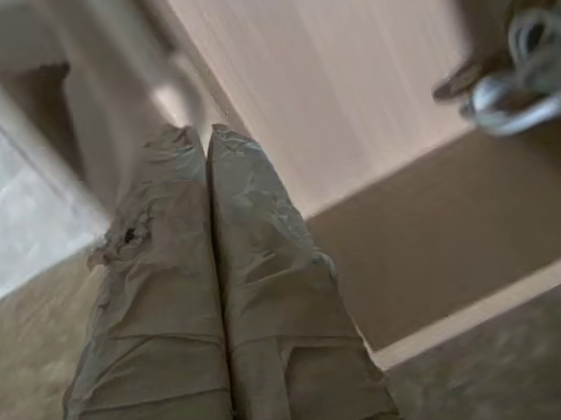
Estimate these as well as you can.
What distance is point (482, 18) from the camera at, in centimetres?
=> ~37.1 centimetres.
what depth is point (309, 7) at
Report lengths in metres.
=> ~0.337 metres.
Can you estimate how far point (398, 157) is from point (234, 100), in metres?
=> ~0.105 metres.
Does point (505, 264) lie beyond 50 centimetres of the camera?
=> No.
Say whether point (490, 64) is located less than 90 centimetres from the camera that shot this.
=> Yes.
